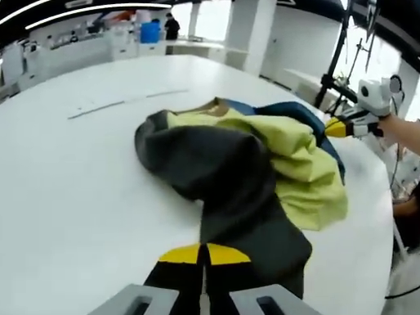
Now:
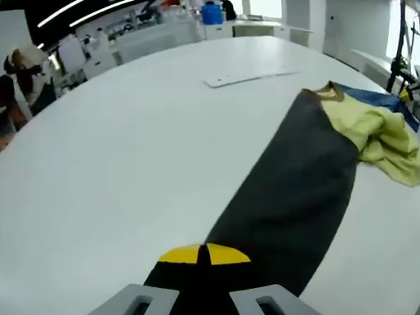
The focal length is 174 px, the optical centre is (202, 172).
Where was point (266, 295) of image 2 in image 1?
on the gripper
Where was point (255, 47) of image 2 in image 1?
[159, 65]
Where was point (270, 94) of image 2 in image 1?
[119, 121]
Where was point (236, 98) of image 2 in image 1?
[80, 130]
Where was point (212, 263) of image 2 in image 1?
on the gripper
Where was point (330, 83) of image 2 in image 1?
[216, 99]
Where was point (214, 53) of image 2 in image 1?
[109, 74]
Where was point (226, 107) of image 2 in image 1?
[64, 142]
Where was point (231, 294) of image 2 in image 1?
on the gripper
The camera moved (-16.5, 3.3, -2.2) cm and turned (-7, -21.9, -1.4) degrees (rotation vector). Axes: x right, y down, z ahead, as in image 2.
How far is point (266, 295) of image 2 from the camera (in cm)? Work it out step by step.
Match in image 1: it moves with the camera, so can't triangulate
Estimated depth: about 5.4 cm
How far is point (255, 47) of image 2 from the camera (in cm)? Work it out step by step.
Match in image 1: (159, 65)
Lens distortion: too large to triangulate
Estimated depth: about 56.5 cm
